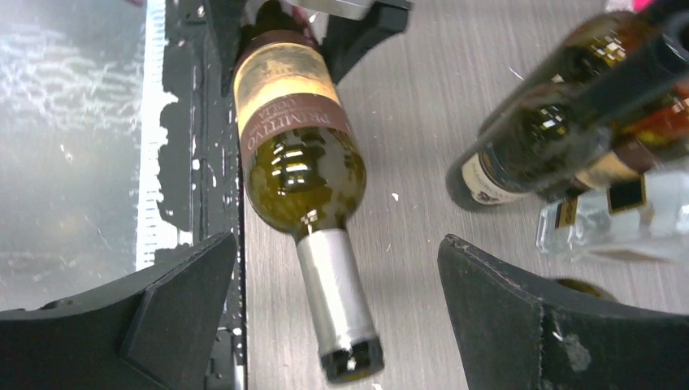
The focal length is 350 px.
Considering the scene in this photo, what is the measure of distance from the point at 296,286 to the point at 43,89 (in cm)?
43.7

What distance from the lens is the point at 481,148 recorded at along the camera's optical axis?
329 mm

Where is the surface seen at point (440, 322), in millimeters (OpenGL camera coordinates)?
(119, -147, -416)

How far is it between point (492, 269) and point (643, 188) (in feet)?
0.895

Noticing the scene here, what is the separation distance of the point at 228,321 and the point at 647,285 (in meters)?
0.507

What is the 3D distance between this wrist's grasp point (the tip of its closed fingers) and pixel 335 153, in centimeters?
5.9

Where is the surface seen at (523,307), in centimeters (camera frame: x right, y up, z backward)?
(4.2, -2.5, -8.1)

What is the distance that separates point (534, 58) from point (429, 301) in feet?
1.182

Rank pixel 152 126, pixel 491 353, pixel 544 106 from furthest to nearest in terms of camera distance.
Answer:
pixel 152 126
pixel 544 106
pixel 491 353

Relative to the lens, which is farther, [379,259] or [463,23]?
[463,23]

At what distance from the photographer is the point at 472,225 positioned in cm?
43.8

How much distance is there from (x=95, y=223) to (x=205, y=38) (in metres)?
0.287

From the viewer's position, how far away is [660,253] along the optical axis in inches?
11.23

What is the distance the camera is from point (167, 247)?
432 mm

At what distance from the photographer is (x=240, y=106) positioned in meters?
0.227

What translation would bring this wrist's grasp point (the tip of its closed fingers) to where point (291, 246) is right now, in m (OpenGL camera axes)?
(-0.057, -0.040, -0.285)

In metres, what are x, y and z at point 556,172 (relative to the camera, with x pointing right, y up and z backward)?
(0.166, 0.021, -0.268)

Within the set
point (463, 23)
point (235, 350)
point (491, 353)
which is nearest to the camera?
point (491, 353)

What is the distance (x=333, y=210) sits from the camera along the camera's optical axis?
0.184 metres

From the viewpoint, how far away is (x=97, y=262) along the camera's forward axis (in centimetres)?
42.8

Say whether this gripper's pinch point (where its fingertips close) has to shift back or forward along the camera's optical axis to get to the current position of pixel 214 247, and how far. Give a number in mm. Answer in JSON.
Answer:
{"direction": "back", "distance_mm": 21}

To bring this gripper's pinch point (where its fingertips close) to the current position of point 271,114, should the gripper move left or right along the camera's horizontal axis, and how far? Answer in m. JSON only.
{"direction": "left", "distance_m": 0.036}

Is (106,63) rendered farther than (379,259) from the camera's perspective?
Yes

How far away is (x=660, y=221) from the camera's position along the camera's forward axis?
259mm

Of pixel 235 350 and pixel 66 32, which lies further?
pixel 66 32

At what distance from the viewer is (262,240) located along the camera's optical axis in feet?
1.431

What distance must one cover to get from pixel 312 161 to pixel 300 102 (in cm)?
4.0
